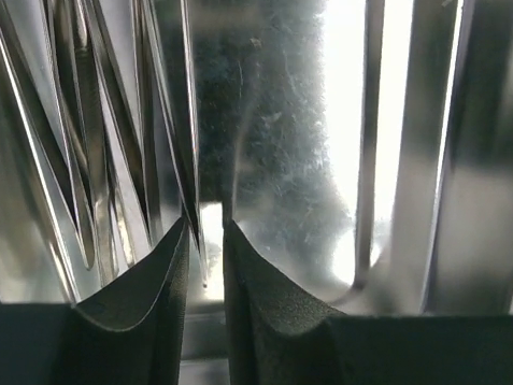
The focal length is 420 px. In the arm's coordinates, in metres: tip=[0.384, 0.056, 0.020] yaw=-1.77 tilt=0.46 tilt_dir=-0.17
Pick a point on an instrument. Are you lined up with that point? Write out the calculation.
Instrument: pixel (199, 217)
Where the gripper would land: (205, 221)
Gap right in the picture ~ -0.002 m
Gap up in the picture ~ 0.002 m
Picture right, in the arm's axes = (cos(yaw), sin(yaw)) = (cos(-1.77), sin(-1.77)) = (-0.198, -0.980)
Picture up, in the arm's axes = (-sin(yaw), cos(yaw)) = (0.980, -0.198)
Move = gap right * picture right + gap up * picture up = -0.002 * (-0.198, -0.980) + 0.002 * (0.980, -0.198) = (0.002, 0.002) m
Goal = tip + move = (0.384, 0.056) + (0.002, 0.002) = (0.386, 0.058) m
Length of the move = sqrt(0.002**2 + 0.002**2) = 0.003 m
Lined up (within 0.02 m)? 0.003 < 0.02, so yes
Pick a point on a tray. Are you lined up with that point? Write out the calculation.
Tray: pixel (287, 126)
Where the gripper would land: (205, 221)
Gap right in the picture ~ 0.027 m
Gap up in the picture ~ 0.037 m
Picture right, in the arm's axes = (cos(yaw), sin(yaw)) = (cos(-1.77), sin(-1.77)) = (-0.198, -0.980)
Picture up, in the arm's axes = (-sin(yaw), cos(yaw)) = (0.980, -0.198)
Move = gap right * picture right + gap up * picture up = 0.027 * (-0.198, -0.980) + 0.037 * (0.980, -0.198) = (0.031, -0.034) m
Goal = tip + move = (0.384, 0.056) + (0.031, -0.034) = (0.415, 0.022) m
Length of the move = sqrt(0.031**2 + (-0.034)**2) = 0.046 m
Lined up (within 0.02 m)? 0.046 >= 0.02, so no
